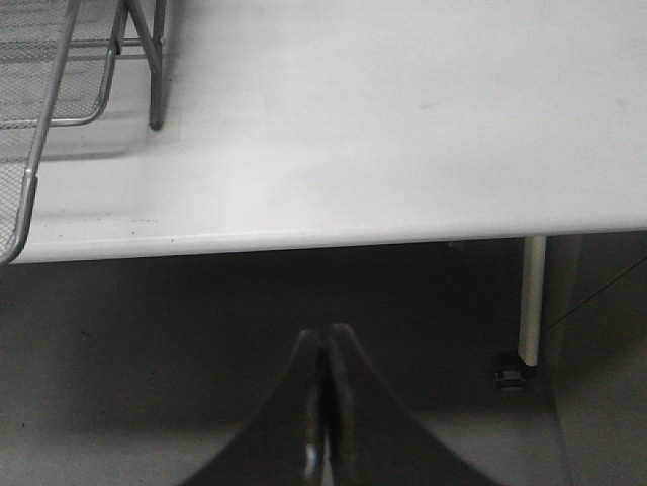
Q: How far away does the spot at (236, 103) sit from the point where this was shot?
Options: 0.300 m | 0.457 m | 0.197 m
A: 0.457 m
Q: What's the camera's distance to the spot at (533, 247)?
Options: 1.322 m | 0.845 m
A: 0.845 m
Q: What's the camera depth reading for the spot at (34, 406)?
Options: 2.080 m | 1.106 m | 3.913 m | 0.588 m
A: 1.106 m
Q: How far from the camera would you say the spot at (54, 396) is?
Options: 1.113 m | 0.669 m | 1.853 m
A: 1.113 m
Q: I'm trying to figure out if the spot at (37, 316) or the spot at (159, 110) is closer to the camera. Which?
Options: the spot at (159, 110) | the spot at (37, 316)
A: the spot at (159, 110)
Q: Depth reading at the spot at (499, 383)?
Options: 1.043 m | 1.684 m
A: 1.043 m
